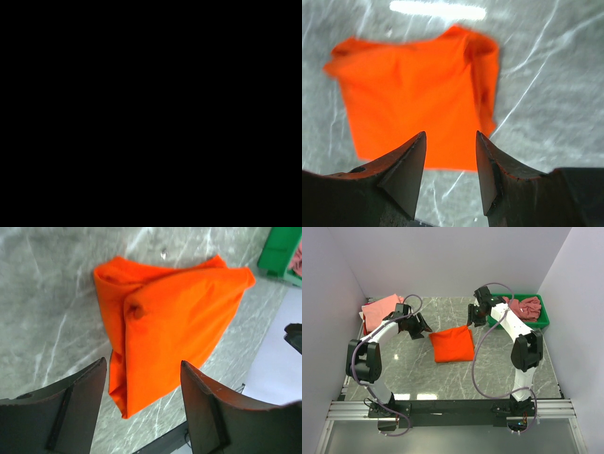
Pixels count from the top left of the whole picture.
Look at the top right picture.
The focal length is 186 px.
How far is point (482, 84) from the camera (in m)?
0.240
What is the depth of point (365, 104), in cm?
28.8
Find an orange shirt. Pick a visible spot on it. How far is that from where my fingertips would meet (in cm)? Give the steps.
Where the fingertips would meet: pixel (450, 135), depth ≈ 14.9 cm
Orange shirt: pixel (420, 95), depth ≈ 25.4 cm
Ahead = object depth - fingertip depth = 25.4 - 14.9 = 10.5 cm
Right of the fingertips ≈ -4.4 cm
Down from the fingertips ≈ -4.3 cm
Straight-line distance = sqrt(ahead^2 + right^2 + down^2) = sqrt(10.5^2 + (-4.4)^2 + (-4.3)^2) = 12.2 cm
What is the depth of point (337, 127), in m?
0.391
